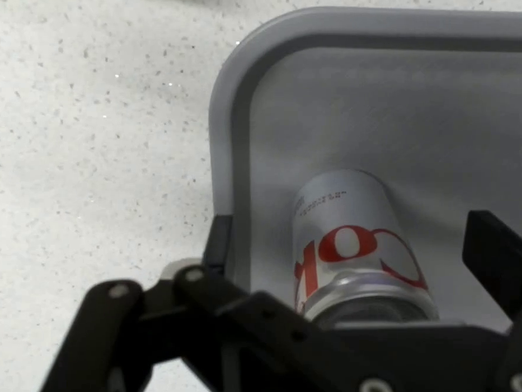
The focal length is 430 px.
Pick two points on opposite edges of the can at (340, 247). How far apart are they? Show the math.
Physical span ≈ 5.2 cm
Edges: (292, 252), (407, 242)
Span in pixels = √((407 − 292)² + (252 − 242)²) = 115 px
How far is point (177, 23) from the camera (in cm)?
21.2
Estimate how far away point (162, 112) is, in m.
0.23
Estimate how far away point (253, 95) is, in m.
0.22
